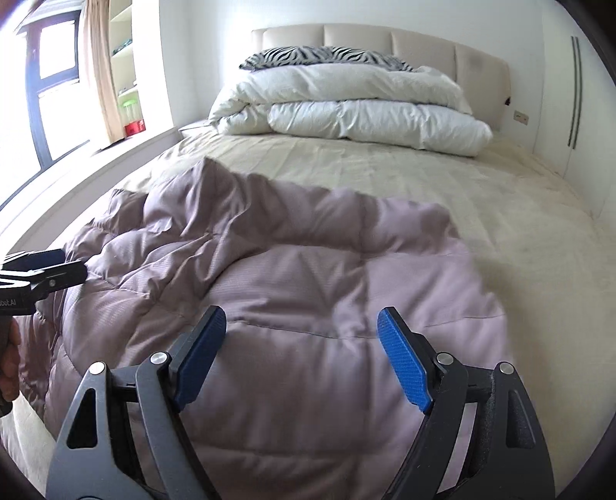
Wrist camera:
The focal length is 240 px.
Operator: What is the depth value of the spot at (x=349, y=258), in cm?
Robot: 17.3 centimeters
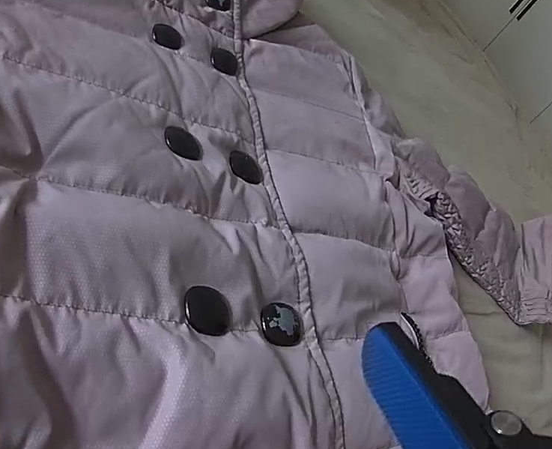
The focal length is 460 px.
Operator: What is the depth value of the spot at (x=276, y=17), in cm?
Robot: 43.1 centimeters
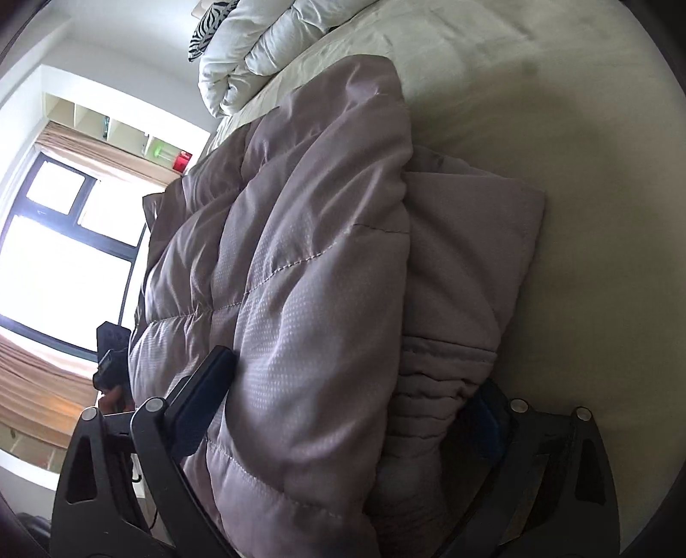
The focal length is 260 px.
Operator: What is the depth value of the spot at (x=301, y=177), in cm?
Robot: 10.0 centimeters
